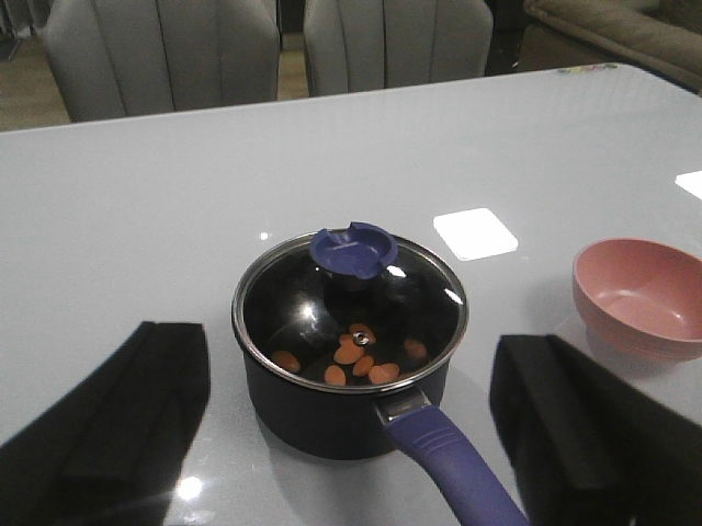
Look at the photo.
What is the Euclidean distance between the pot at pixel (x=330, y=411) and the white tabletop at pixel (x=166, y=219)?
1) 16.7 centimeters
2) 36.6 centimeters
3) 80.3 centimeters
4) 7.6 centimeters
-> 2) 36.6 centimeters
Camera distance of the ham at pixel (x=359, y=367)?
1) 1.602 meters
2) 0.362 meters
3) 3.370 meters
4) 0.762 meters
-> 2) 0.362 meters
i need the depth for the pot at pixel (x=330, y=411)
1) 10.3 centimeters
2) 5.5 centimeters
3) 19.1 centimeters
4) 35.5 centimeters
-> 4) 35.5 centimeters
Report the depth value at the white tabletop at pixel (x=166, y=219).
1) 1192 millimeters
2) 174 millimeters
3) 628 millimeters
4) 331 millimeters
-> 3) 628 millimeters
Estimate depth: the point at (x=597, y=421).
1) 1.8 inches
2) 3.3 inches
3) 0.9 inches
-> 2) 3.3 inches
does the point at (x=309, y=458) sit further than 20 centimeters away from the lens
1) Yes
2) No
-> 1) Yes
